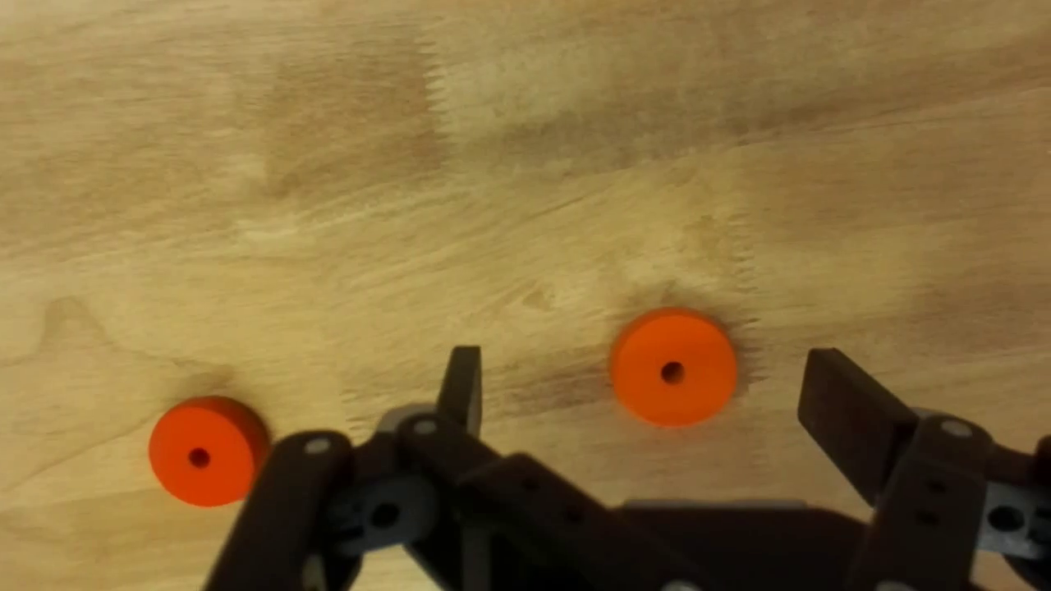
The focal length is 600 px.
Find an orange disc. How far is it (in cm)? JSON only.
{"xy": [673, 362], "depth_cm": 18.4}
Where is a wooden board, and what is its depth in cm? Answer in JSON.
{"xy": [330, 187], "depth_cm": 18.9}
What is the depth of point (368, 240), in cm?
19.1
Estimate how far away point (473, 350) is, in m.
0.150
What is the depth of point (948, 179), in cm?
17.4
